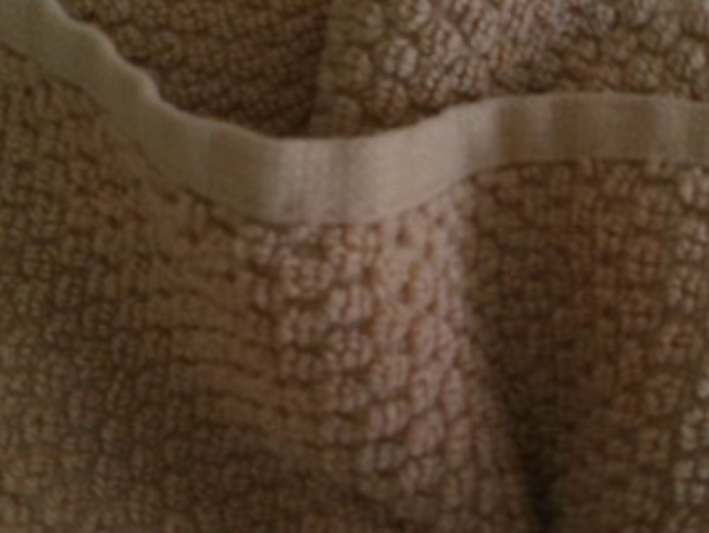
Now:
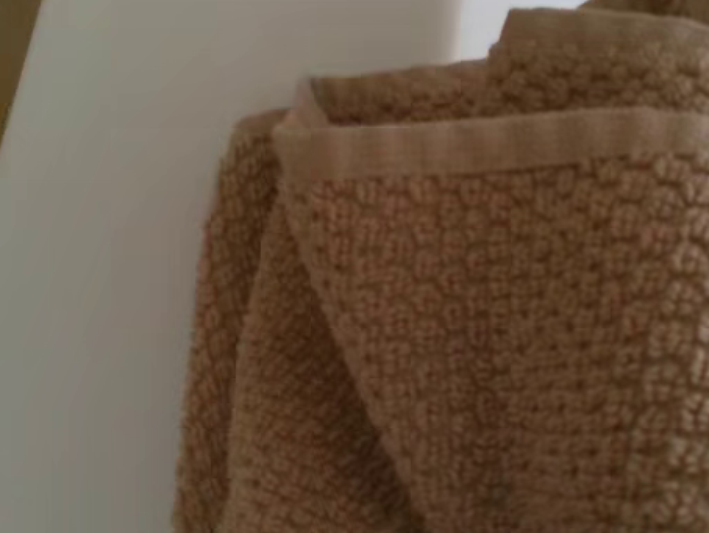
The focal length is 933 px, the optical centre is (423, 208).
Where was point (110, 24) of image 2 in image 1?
out of view
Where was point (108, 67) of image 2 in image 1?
out of view
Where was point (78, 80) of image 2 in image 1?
out of view
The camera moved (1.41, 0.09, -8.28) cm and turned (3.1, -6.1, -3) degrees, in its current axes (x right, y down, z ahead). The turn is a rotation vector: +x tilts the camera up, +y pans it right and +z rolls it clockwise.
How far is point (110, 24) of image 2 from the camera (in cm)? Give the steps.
In image 1: out of view, so can't triangulate
Depth ~ 23.5 cm
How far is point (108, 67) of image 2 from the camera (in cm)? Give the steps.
In image 1: out of view, so can't triangulate
Depth ~ 23.4 cm
